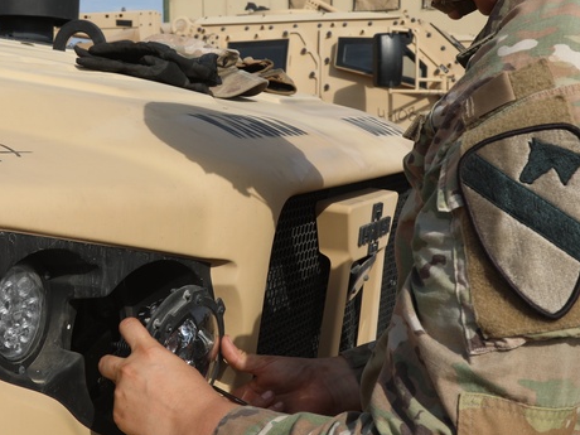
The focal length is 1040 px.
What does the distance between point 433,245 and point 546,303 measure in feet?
0.44

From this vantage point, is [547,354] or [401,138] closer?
[547,354]

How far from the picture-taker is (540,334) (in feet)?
3.41

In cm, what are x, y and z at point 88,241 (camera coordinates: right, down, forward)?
(-25, 3, 129)

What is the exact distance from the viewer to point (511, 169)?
1031 millimetres

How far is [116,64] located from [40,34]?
5.38 feet

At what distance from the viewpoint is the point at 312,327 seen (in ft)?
6.75

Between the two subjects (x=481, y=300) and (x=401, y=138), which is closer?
(x=481, y=300)

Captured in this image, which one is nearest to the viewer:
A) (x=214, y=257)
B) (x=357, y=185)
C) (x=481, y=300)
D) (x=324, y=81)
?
(x=481, y=300)

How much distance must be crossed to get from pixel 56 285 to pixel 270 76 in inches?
61.8

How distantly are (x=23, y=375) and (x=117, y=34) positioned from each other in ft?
28.8

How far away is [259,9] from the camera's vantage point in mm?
11753

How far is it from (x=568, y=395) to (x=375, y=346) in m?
0.41

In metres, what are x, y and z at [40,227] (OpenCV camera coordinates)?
(-0.29, 0.01, 1.21)

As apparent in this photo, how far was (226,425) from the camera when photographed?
4.10 feet

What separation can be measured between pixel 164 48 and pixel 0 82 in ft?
2.46

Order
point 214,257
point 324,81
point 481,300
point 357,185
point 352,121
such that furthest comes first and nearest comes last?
point 324,81 > point 352,121 > point 357,185 > point 214,257 > point 481,300

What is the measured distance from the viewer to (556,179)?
3.34ft

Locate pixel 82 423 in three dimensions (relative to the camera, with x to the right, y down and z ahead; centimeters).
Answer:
(-27, 26, 134)

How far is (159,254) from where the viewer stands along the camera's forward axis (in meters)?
1.43

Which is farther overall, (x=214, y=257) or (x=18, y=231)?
(x=214, y=257)

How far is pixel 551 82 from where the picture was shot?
1.05 meters

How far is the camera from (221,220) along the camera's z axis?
1.52 metres
